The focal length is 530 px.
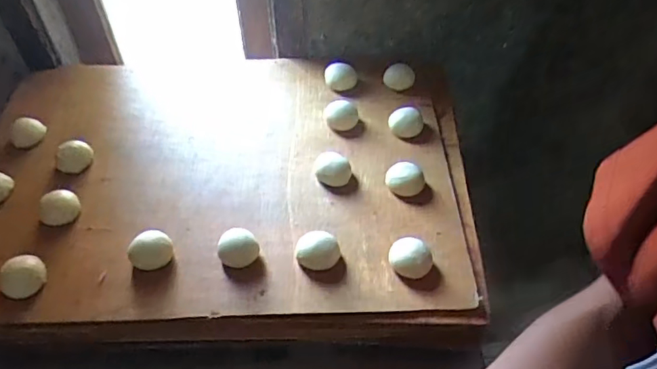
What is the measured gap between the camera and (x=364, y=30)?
87.1cm

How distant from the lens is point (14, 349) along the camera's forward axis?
0.571 m

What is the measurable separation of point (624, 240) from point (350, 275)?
0.265 m

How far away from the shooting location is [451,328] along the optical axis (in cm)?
52.9

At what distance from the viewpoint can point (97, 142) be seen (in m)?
0.698

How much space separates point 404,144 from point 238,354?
0.330 metres

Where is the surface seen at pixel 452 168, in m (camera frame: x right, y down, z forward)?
(0.154, -0.020, 0.655)

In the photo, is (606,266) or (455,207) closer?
(606,266)

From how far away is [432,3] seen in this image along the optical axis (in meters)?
0.867

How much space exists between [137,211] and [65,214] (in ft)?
0.271

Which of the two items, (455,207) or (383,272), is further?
(455,207)

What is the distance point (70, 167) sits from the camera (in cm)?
66.2

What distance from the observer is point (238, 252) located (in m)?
0.551

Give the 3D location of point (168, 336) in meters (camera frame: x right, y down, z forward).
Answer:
(-0.168, 0.159, 0.549)

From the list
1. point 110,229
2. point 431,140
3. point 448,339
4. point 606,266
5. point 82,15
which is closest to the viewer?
point 606,266

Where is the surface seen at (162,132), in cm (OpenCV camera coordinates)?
(-22.5, -7.0, 70.9)

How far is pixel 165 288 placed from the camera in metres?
0.542

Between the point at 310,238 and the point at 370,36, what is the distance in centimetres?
46.2

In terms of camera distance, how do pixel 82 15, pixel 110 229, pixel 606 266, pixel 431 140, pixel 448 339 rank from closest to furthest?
1. pixel 606 266
2. pixel 448 339
3. pixel 110 229
4. pixel 431 140
5. pixel 82 15

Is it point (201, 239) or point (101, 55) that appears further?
point (101, 55)

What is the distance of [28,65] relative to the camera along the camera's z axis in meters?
0.845

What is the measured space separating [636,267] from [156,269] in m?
0.440

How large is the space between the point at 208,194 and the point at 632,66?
31.03 inches
